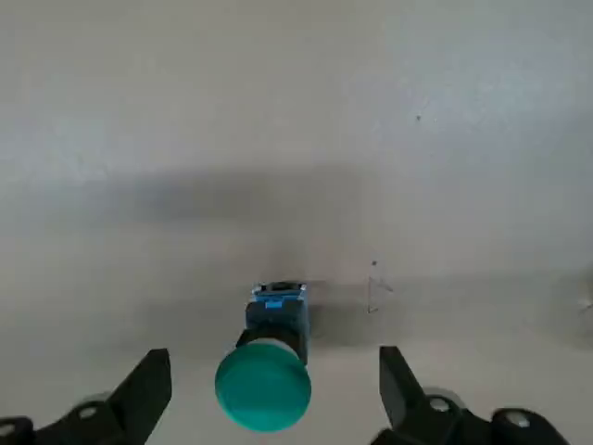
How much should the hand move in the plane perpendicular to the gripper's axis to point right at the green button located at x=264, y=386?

0.4 cm to the left, then 0.7 cm down.

